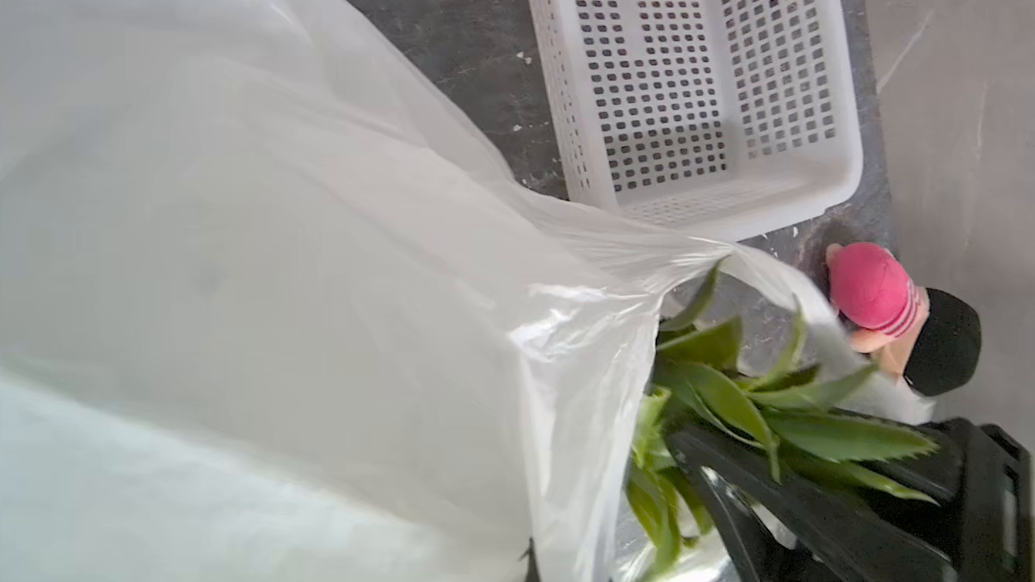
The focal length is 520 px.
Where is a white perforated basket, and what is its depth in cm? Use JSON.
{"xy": [695, 51], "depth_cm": 48.1}
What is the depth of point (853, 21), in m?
0.613
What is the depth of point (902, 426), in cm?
14.8
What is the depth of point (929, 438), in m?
0.148
